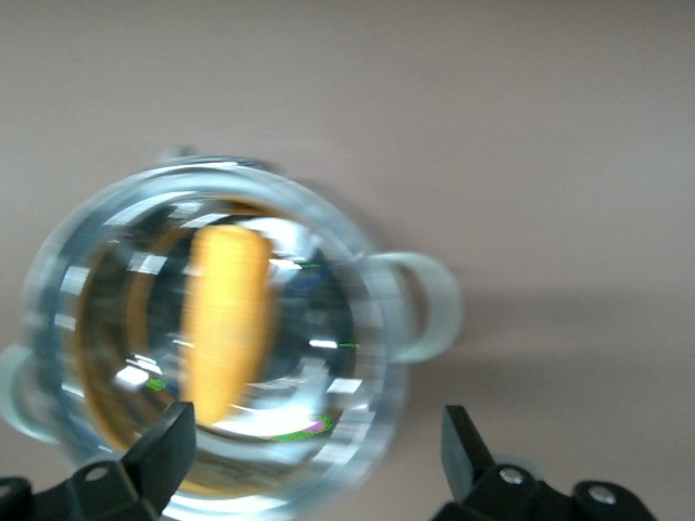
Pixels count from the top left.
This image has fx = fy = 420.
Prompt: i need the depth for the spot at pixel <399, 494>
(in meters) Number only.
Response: 0.407

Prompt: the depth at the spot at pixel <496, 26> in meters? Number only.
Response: 0.364

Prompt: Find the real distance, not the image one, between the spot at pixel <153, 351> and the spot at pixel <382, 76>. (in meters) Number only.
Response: 0.311

